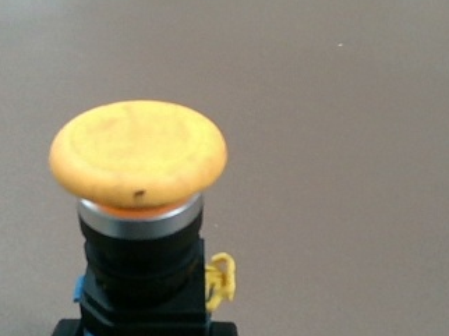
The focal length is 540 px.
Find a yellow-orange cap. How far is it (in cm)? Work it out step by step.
Position in the image: (130, 155)
Edge pixels: (50, 155), (226, 155)
Size in pixels = 226 - 50 = 176 px
True size ≈ 3.6 cm
Distance from the camera = focal length * true size / size in pixels = 540 * 3.6 / 176 = 11.0 cm
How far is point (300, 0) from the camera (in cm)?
45.8
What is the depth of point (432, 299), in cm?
19.0
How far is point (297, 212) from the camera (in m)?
0.231
